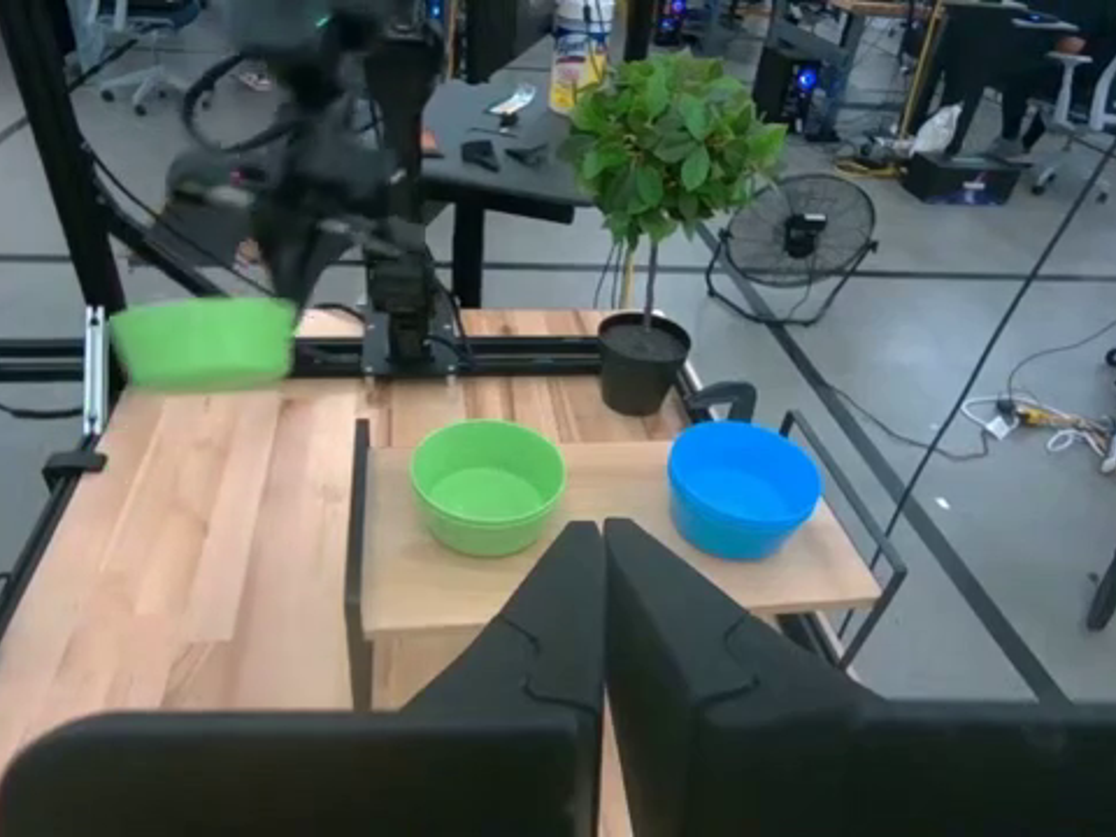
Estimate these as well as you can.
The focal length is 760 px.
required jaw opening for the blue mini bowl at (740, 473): 114 mm.
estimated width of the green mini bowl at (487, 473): 114 mm.
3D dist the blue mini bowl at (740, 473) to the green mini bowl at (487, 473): 212 mm.
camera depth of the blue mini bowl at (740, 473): 631 mm.
